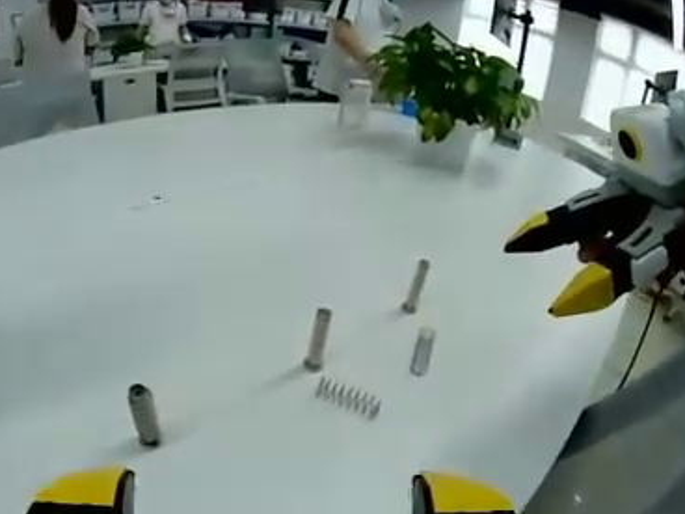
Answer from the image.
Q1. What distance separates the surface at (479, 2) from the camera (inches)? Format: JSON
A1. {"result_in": 196.4}

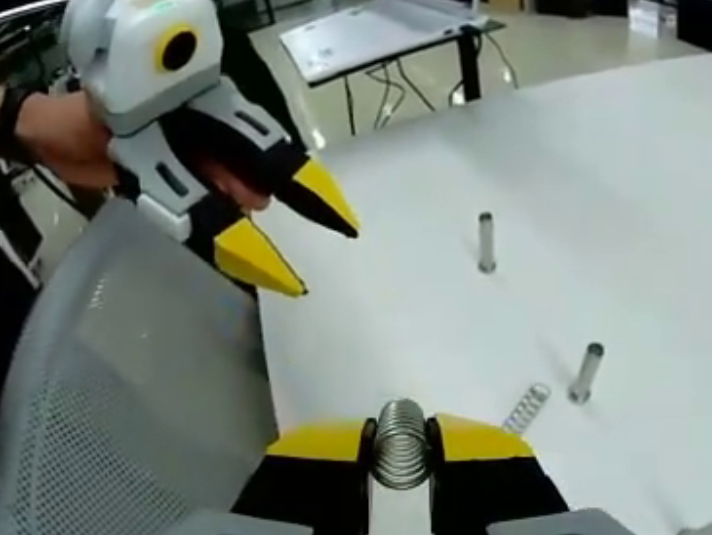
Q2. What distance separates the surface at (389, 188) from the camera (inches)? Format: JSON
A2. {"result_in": 19.0}

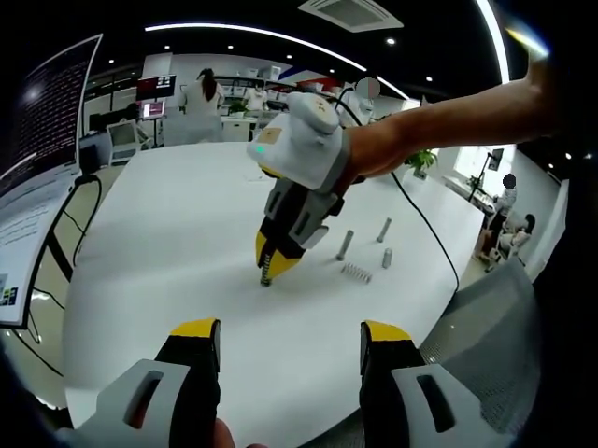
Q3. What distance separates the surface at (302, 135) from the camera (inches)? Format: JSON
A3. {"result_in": 5.1}

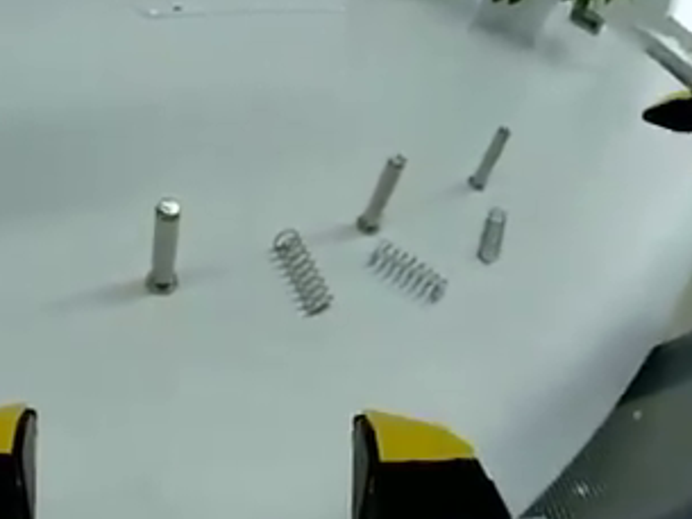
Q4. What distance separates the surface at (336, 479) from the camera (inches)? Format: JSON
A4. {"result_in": 8.3}

